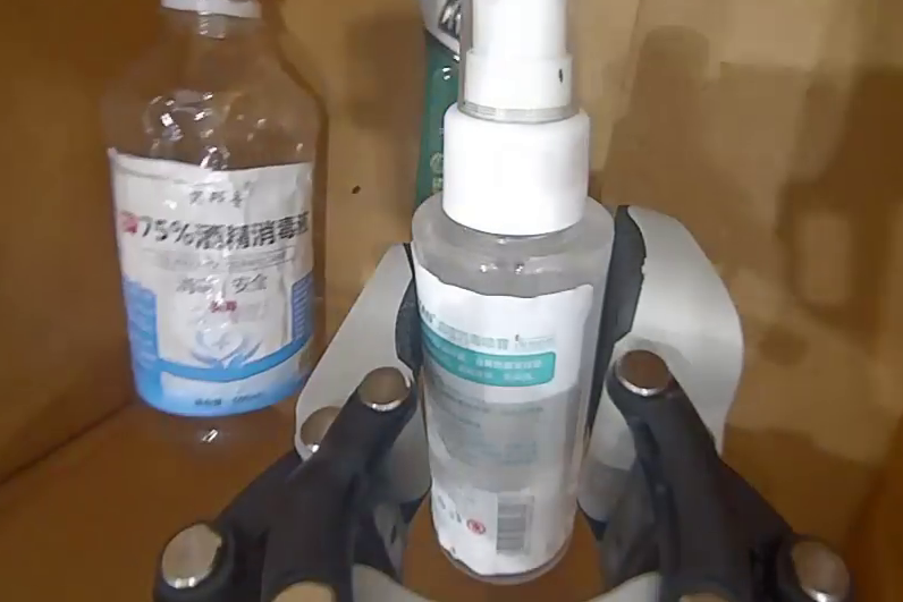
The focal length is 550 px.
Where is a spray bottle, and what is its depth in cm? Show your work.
Position in the image: (511, 251)
Edge pixels: (413, 252), (609, 252)
Span in the image = 609 - 413 = 196 px
Physical span ≈ 3.7 cm
Distance from the camera = focal length * physical span / span in the image = 550 * 3.7 / 196 = 10.4 cm
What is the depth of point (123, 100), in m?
0.164
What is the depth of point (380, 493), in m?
0.078
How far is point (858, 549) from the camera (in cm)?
17.7
